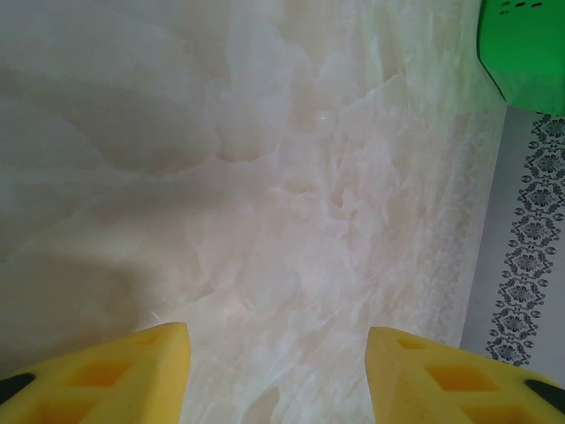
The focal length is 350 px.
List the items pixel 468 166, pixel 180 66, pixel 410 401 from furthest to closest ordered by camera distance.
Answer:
pixel 468 166 → pixel 180 66 → pixel 410 401

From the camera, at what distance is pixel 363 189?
0.635 feet

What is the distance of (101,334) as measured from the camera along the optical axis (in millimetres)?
88

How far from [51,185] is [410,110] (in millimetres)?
216

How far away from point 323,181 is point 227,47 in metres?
0.07

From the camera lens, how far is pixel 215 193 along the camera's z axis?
110 millimetres

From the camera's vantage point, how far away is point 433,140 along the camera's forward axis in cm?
27.9

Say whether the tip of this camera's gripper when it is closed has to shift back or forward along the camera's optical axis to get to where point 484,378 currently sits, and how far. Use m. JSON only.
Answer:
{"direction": "back", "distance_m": 0.027}

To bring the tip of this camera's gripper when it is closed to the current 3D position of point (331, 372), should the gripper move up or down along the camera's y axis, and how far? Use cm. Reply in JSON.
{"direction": "down", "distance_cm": 5.8}

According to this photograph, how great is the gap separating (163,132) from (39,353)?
0.06 metres

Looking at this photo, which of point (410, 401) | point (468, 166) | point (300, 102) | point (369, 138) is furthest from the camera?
point (468, 166)

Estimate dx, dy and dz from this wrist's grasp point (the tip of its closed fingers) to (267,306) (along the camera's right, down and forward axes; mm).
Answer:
(-5, 3, 48)

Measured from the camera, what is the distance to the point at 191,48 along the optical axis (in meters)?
0.09

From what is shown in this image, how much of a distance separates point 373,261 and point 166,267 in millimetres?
158

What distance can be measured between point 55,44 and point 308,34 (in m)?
0.09

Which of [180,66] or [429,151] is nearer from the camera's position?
[180,66]

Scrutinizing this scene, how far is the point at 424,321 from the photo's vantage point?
0.37 meters

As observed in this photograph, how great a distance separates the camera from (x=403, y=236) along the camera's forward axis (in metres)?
0.26

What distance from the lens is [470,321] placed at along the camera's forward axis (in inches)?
27.23

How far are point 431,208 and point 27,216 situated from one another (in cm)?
30.7

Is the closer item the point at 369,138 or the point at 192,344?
the point at 192,344

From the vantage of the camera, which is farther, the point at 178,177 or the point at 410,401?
the point at 178,177

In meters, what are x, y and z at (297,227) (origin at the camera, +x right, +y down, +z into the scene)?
(0.009, 0.005, 0.149)

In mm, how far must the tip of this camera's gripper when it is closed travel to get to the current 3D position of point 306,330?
82

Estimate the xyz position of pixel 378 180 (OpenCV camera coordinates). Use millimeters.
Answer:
(61, -20, 207)

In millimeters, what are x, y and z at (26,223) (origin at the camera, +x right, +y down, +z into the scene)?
(-52, 2, 71)

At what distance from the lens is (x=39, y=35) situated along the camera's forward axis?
67mm
